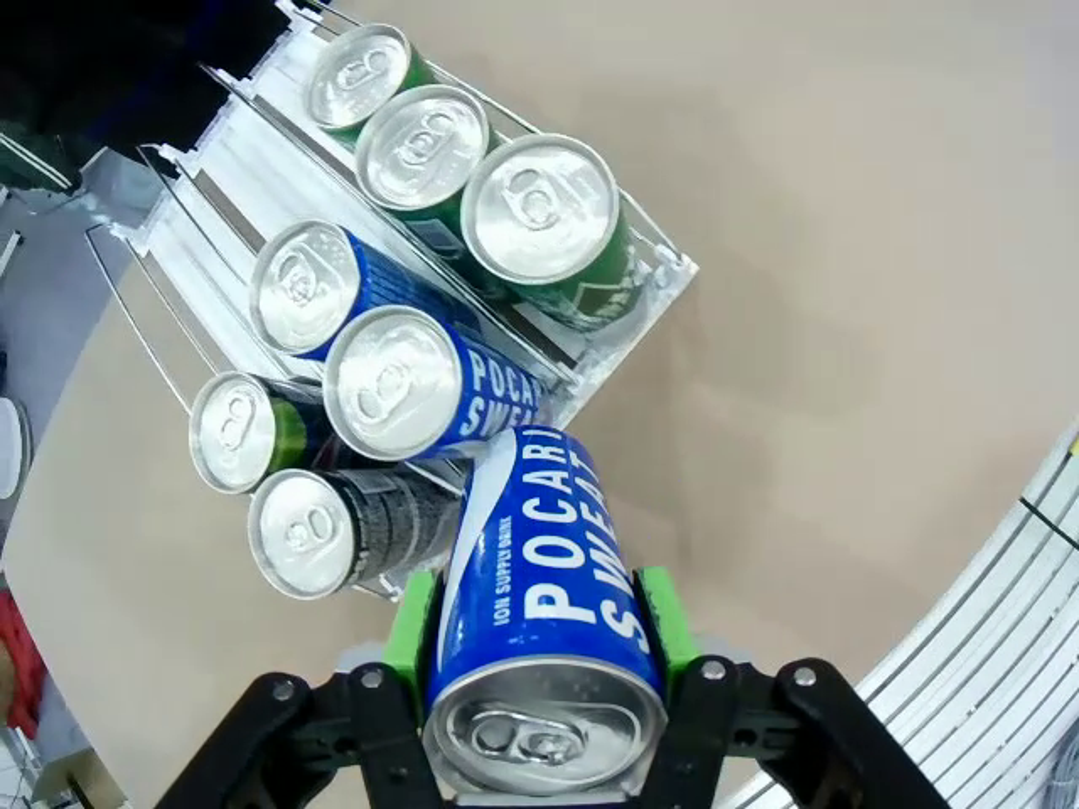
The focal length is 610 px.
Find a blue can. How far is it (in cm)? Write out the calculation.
Position in the image: (545, 567)
Edges: (439, 614), (641, 614)
Apparent size = 641 − 439 = 202 px
Physical size ≈ 4.6 cm
Distance from the camera = focal length × physical size ÷ apparent size = 610 × 4.6 ÷ 202 = 13.9 cm
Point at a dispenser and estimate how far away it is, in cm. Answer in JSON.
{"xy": [220, 154], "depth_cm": 40.2}
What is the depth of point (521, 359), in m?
0.33
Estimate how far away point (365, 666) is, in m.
0.11
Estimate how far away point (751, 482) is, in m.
0.30
